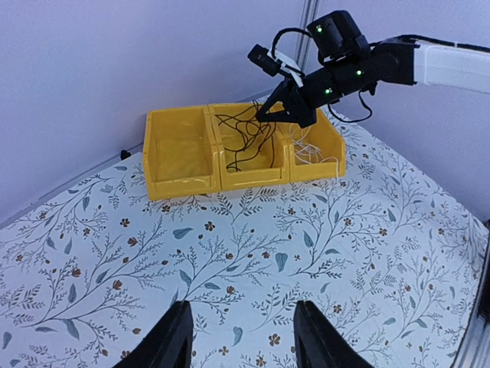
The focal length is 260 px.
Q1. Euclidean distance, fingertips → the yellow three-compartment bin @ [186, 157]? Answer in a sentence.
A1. From the end effector fingertips to the yellow three-compartment bin @ [186, 157] it is 43.4 cm.

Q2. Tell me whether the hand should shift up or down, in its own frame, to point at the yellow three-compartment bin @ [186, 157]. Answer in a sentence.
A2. In the end effector's frame, pointing straight at the yellow three-compartment bin @ [186, 157] requires the gripper to move down.

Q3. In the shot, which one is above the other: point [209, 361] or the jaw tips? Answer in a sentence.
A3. The jaw tips appear above point [209, 361] in the shot.

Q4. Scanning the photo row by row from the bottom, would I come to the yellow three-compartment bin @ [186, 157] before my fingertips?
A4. No.

